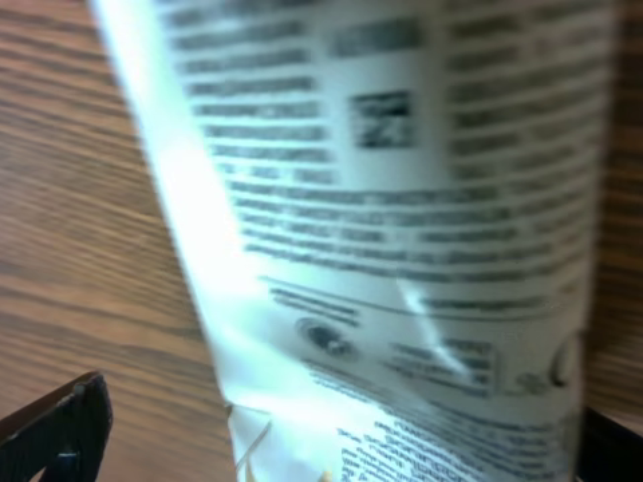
Input: How far back from the lens is the point at (145, 234)? Tell me briefly.
Output: 4.3 inches, roughly.
Input: The point at (594, 288) or the point at (190, 259): which one is nearer the camera? Tell me briefly.
Output: The point at (594, 288) is the nearer one.
Input: Nearer to camera: the point at (273, 383), or the point at (97, 97)? Tell me briefly.
Output: The point at (97, 97) sits closer.
Input: Of the point at (168, 430) and the point at (634, 212), which one is farther from the camera? Tell me briefly.
Output: The point at (168, 430), by depth.
Input: Q: distance between the point at (145, 234) and the point at (594, 288)? Tell me briefly.
Output: About 3.9 inches.
